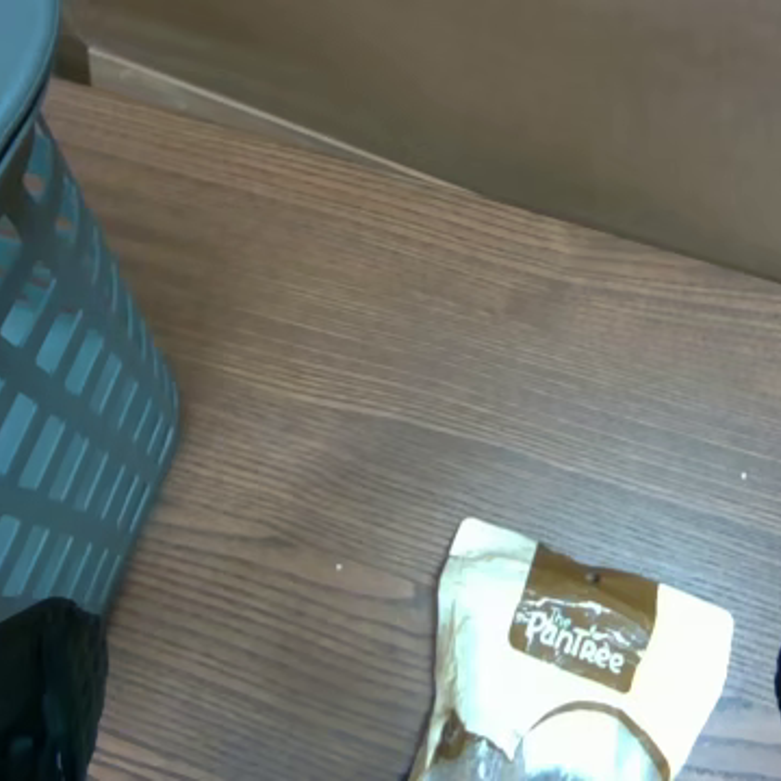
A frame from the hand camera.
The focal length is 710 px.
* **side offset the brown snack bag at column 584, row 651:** Right by 3.0 in.
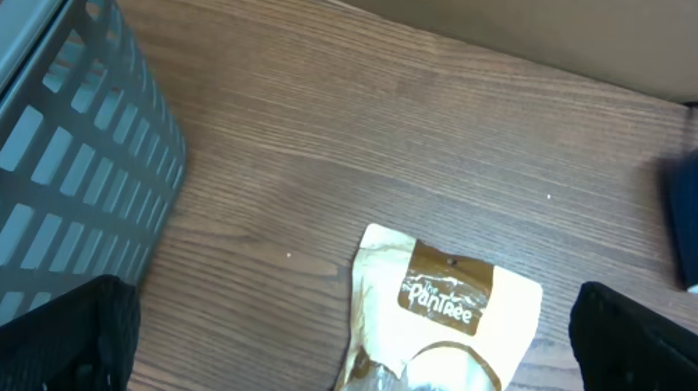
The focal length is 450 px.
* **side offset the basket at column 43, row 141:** Left by 5.0 in.
